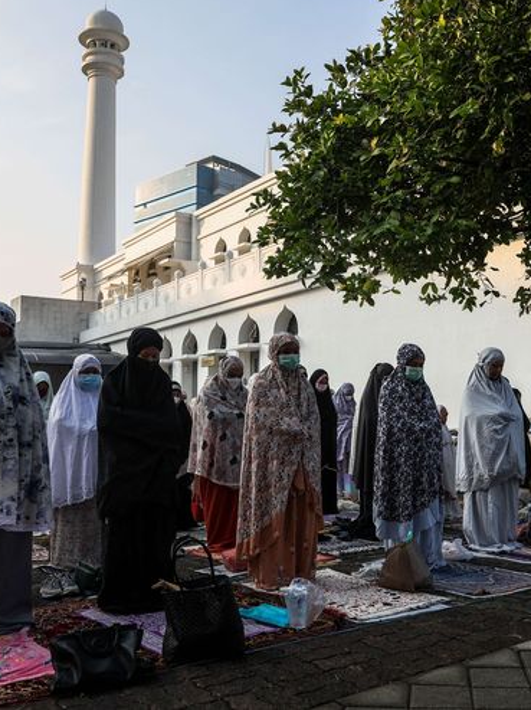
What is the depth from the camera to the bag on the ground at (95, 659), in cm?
295.3
